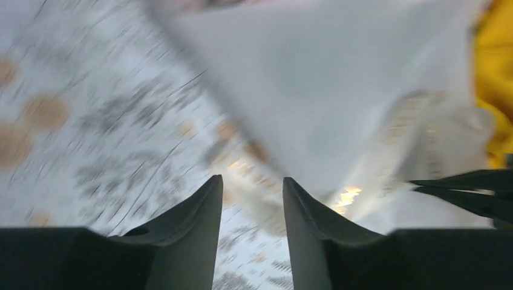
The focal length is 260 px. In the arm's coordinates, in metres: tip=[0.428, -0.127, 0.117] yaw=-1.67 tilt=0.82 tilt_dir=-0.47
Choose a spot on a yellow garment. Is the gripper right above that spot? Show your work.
Yellow garment: pixel (494, 38)
Going straight down, the gripper lands at: (213, 153)
Gap right in the image ≈ 0.343 m
Gap up in the image ≈ 0.132 m
Image right, in the arm's axes = (cos(yaw), sin(yaw)) = (cos(-1.67), sin(-1.67)) = (-0.099, -0.995)
Image up, in the arm's axes = (-sin(yaw), cos(yaw)) = (0.995, -0.099)
Move = gap right × image right + gap up × image up = 0.343 × (-0.099, -0.995) + 0.132 × (0.995, -0.099) = (0.097, -0.354) m
New position = tip + move = (0.428, -0.127) + (0.097, -0.354) = (0.525, -0.481) m
Length of the move = √(0.097² + (-0.354)²) = 0.367 m
Lined up (within 0.02 m)? 0.367 ≥ 0.02, so no
